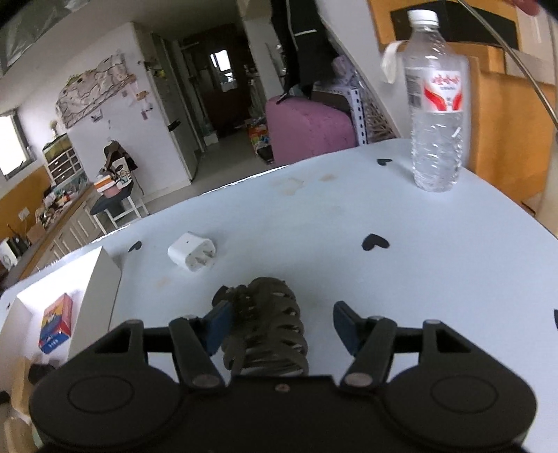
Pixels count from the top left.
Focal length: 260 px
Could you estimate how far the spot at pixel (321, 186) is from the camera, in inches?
14.2 inches.
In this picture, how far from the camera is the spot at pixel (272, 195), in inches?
14.7 inches.
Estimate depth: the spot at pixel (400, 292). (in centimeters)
19.7 centimeters.
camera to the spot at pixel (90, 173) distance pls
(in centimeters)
221.7 centimeters.
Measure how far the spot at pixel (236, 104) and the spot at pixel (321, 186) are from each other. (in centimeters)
417.8 centimeters.
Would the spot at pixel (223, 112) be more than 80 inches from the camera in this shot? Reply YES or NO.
YES.
